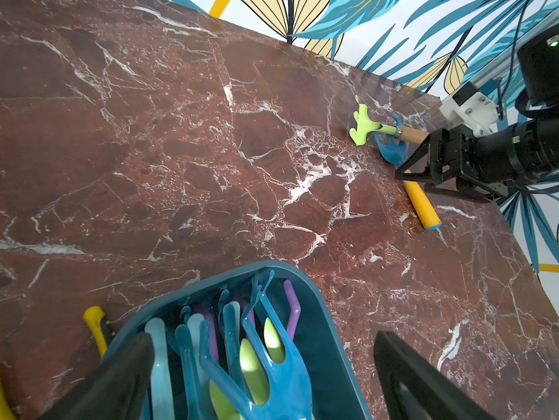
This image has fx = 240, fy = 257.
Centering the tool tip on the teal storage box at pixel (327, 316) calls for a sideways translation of 2.1 inches to the right.
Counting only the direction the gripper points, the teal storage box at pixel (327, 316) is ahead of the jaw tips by 2.8 inches.
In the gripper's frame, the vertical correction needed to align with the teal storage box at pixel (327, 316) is 2.8 inches down.
